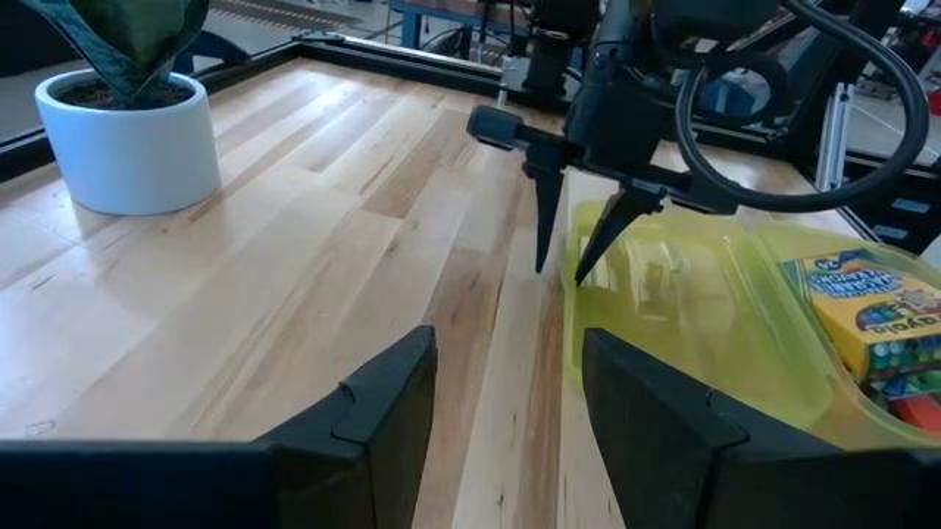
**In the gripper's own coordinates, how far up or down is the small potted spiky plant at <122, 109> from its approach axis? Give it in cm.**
4.8 up

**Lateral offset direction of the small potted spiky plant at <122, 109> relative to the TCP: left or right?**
left

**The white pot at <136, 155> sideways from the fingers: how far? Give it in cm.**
23.0 to the left

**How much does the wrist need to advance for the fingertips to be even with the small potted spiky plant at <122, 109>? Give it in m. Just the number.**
0.224

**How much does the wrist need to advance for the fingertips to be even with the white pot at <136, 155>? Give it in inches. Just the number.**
8.4

